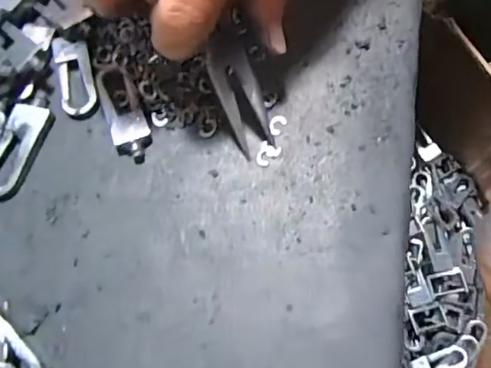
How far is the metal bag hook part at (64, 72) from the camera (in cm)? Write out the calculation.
Edges: (64, 38), (80, 119)
True size ≈ 3.5 cm
Size in the image = sqrt((80 - 64)^2 + (119 - 38)^2) = 83 px
Focal length ≈ 520 px
Distance from the camera = focal length * true size / size in the image = 520 * 3.5 / 83 = 21.9 cm
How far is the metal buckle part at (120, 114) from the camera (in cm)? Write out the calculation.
Edges: (107, 66), (142, 163)
True size ≈ 4.2 cm
Size in the image = sqrt((142 - 107)^2 + (163 - 66)^2) = 103 px
Distance from the camera = focal length * true size / size in the image = 520 * 4.2 / 103 = 21.2 cm
